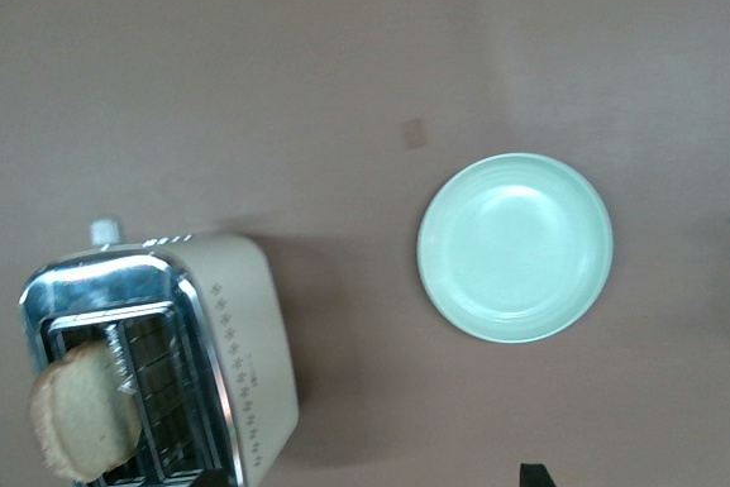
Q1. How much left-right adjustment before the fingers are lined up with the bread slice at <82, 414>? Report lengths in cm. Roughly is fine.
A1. left: 24 cm

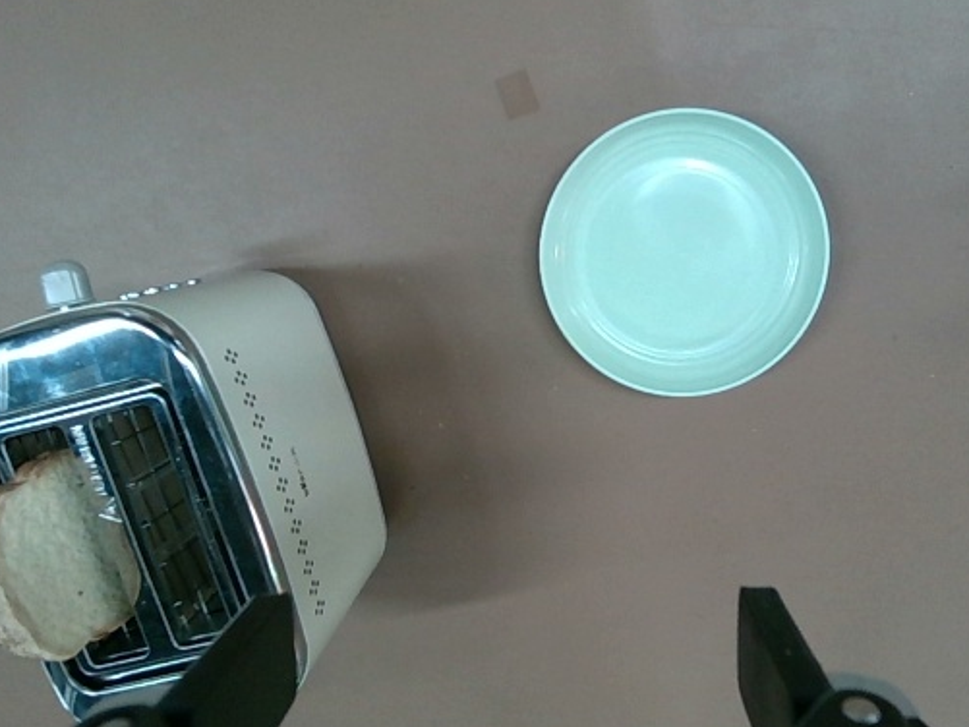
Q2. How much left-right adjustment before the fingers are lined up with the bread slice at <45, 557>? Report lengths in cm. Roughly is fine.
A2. left: 26 cm

